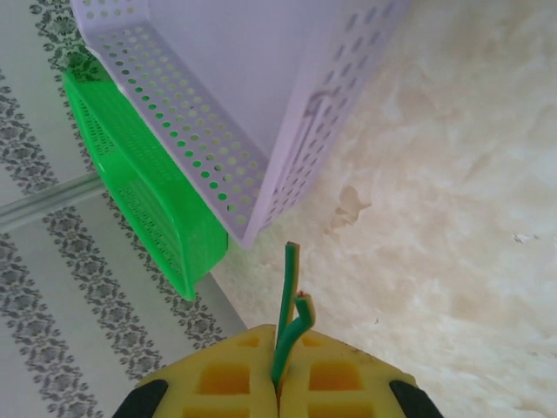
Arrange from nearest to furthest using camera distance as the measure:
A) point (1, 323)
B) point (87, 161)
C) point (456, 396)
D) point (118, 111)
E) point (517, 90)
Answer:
point (517, 90) → point (456, 396) → point (118, 111) → point (1, 323) → point (87, 161)

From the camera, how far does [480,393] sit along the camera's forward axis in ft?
0.883

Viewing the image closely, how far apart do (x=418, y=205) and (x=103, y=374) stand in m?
0.700

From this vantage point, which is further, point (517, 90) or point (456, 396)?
point (456, 396)

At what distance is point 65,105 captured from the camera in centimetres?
60.9

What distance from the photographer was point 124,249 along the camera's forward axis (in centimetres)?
78.6

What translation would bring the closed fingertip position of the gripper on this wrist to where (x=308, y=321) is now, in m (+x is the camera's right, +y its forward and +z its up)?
(0.005, -0.024, 0.013)

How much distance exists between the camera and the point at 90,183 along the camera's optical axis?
80.4 centimetres

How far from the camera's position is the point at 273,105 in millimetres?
309

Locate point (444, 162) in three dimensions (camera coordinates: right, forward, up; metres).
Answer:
(0.100, 0.206, 0.030)

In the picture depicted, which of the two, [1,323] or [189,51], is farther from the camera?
[1,323]

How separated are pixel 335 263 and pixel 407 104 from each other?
18.5 cm

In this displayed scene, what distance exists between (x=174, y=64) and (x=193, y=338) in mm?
573

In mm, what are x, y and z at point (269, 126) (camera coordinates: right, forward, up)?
(-9, 328, 82)

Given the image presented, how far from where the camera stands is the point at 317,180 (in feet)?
1.021

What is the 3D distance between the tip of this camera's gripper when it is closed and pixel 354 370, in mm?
29

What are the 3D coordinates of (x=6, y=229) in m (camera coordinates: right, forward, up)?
(-0.583, 0.725, -0.036)

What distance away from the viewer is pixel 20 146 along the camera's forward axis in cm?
62.3

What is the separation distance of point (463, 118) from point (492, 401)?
22.3 cm

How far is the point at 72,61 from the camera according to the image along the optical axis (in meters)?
0.547

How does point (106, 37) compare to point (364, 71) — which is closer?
point (364, 71)

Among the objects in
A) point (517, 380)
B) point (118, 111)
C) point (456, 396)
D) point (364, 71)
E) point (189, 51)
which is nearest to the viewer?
point (364, 71)

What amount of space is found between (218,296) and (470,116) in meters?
0.709

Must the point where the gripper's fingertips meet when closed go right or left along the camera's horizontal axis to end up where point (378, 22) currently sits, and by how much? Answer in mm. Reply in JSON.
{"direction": "right", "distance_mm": 49}

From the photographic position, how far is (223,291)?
80.9cm

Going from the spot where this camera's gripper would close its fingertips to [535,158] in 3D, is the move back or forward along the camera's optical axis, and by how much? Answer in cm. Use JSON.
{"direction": "forward", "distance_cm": 7.4}

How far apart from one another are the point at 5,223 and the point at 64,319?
0.246 meters
